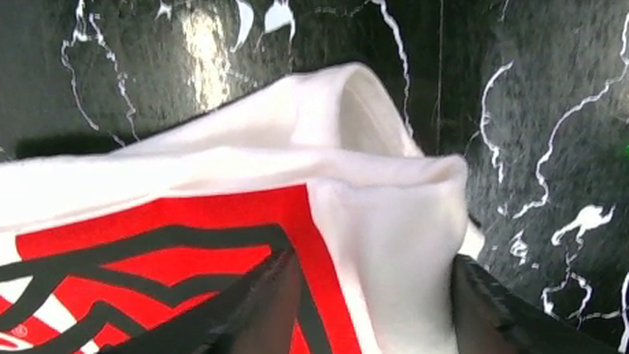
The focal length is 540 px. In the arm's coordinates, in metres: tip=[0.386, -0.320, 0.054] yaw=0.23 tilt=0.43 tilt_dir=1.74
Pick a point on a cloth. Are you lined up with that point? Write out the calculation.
Cloth: at (114, 242)
Where the gripper would land: (373, 269)
Error right in the picture ≈ -0.081 m
Error up in the picture ≈ -0.005 m, ignoring height (the point only appears above the landing spot because of the viewpoint)
Picture right, in the arm's axes = (cos(yaw), sin(yaw)) = (cos(0.23), sin(0.23)) = (0.974, 0.228)
Picture up, in the arm's axes = (-sin(yaw), cos(yaw)) = (-0.228, 0.974)
Move = error right · picture right + error up · picture up = -0.081 · (0.974, 0.228) + (-0.005) · (-0.228, 0.974) = (-0.078, -0.023) m
Target = tip + move = (0.386, -0.320) + (-0.078, -0.023) = (0.308, -0.343) m
Distance to move = √((-0.078)² + (-0.023)²) = 0.081 m
Lined up (within 0.02 m)? 0.081 ≥ 0.02, so no
